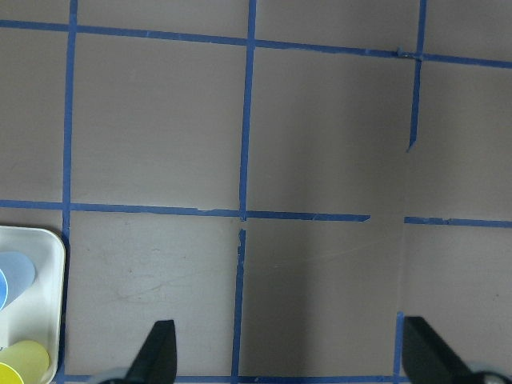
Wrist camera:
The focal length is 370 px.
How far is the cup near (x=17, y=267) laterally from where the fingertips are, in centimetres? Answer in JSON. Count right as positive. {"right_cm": -31.5}
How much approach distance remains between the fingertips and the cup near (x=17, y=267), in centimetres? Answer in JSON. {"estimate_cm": 29.2}
